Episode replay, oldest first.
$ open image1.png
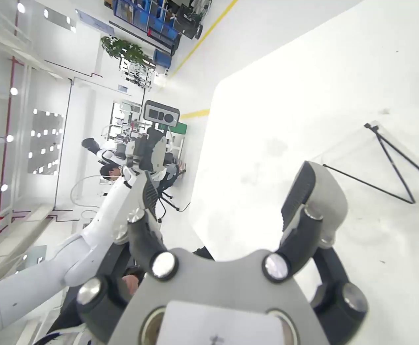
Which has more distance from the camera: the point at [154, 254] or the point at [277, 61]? The point at [277, 61] is further.
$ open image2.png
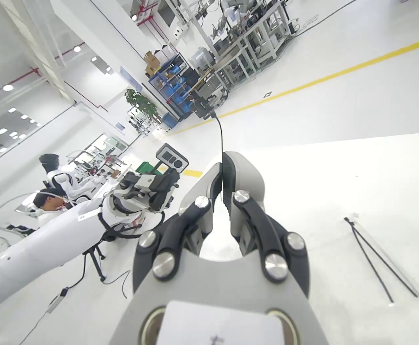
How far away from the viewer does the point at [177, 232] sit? Maybe 7 cm.
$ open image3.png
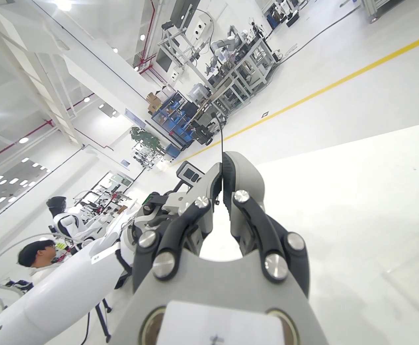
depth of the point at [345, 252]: 23 cm.
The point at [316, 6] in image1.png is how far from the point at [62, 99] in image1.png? Around 779 cm, point to point.
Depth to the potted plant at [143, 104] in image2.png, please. About 518 cm.
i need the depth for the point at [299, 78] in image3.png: About 225 cm from the camera.
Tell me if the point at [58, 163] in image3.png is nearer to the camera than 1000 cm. Yes.
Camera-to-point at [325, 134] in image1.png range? 22 cm, roughly.
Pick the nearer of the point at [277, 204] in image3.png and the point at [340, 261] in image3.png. The point at [340, 261] in image3.png.
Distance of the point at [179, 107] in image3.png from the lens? The depth is 475 cm.
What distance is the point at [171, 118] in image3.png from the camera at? I'd say 490 cm.
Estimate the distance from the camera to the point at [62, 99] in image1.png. It's 560 cm away.
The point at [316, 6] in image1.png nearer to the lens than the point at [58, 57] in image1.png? Yes.
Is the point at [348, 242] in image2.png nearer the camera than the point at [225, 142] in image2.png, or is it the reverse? Closer: the point at [348, 242] in image2.png
